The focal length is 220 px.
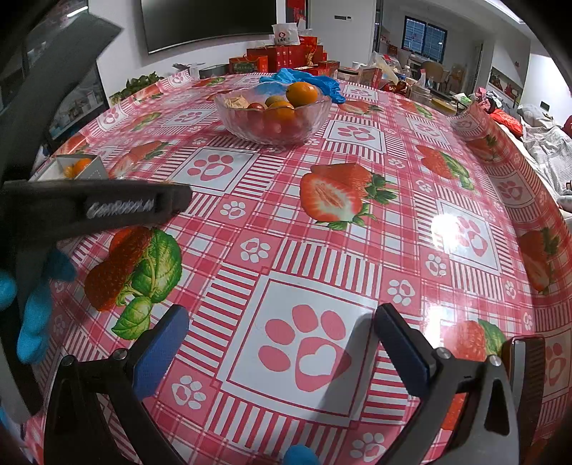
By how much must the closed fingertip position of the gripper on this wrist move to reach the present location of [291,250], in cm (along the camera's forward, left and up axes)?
(1.0, -0.6, 3.3)

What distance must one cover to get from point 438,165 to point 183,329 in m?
0.31

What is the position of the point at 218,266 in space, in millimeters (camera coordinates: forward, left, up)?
(133, 38, -14)

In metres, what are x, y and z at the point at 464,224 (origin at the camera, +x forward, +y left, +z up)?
(0.154, -0.174, 0.019)

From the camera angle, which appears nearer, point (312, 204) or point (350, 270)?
point (350, 270)

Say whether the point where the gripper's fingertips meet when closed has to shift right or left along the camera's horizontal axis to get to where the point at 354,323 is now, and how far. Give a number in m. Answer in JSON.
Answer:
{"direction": "right", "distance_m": 0.040}

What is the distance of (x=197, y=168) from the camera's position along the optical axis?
7.78 inches

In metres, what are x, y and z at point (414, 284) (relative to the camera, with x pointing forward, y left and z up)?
(0.122, -0.087, -0.026)

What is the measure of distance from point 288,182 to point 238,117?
0.264 feet

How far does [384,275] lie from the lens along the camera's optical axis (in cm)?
12.7

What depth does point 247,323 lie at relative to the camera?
112 millimetres

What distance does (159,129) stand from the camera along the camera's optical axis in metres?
0.27

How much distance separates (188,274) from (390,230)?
0.14 m

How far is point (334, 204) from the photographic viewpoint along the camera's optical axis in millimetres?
163

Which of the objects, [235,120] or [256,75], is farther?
[256,75]

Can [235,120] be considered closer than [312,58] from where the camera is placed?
Yes

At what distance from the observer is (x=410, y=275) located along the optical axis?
0.13m

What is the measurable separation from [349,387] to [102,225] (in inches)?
5.25

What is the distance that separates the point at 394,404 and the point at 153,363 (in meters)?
0.12

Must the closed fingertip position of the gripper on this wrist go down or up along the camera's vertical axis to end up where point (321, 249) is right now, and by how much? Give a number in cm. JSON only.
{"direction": "up", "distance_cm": 3.3}

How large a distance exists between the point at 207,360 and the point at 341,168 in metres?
0.19

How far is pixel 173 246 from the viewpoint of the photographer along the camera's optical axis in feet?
0.47

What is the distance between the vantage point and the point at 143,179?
195mm

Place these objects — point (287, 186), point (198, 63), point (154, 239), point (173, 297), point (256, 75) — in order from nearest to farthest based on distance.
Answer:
point (173, 297) → point (154, 239) → point (287, 186) → point (256, 75) → point (198, 63)

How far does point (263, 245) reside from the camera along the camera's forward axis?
0.14 meters

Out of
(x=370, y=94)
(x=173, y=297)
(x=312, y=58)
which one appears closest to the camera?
(x=173, y=297)

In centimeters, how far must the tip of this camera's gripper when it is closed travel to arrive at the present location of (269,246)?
3.8
